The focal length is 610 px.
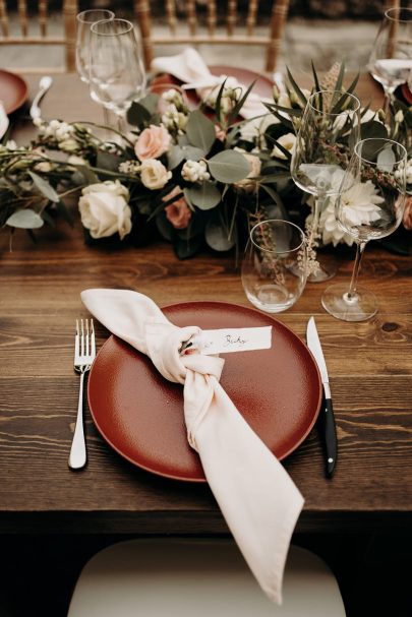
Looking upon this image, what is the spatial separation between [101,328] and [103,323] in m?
0.04

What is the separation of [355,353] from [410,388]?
0.09 m

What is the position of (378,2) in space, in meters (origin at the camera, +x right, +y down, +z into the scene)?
(1.14, -2.01, 4.03)

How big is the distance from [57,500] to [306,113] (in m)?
0.62

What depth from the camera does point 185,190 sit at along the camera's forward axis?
1.05m

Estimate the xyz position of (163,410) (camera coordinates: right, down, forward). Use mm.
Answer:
(-56, 132, 797)

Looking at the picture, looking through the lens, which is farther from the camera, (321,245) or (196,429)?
(321,245)

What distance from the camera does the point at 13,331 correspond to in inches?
37.4

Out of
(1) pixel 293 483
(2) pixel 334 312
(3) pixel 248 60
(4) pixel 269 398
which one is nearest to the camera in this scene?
(1) pixel 293 483

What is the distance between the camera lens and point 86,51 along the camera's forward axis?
1252 millimetres

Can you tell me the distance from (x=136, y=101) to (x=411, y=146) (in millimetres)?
523

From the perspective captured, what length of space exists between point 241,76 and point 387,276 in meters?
0.77

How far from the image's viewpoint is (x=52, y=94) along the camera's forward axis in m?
1.53

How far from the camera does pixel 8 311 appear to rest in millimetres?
988

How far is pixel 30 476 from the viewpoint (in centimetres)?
76

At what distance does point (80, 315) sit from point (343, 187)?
448 mm

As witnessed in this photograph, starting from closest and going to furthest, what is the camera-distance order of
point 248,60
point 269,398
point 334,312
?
1. point 269,398
2. point 334,312
3. point 248,60

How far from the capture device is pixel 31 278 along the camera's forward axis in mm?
1052

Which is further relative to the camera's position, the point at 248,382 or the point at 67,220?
the point at 67,220

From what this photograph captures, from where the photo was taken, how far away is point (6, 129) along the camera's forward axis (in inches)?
51.2

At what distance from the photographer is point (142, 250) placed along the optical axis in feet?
3.67

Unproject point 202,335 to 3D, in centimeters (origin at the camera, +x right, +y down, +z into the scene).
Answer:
(0, 4, 87)

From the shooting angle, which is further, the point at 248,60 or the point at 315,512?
the point at 248,60
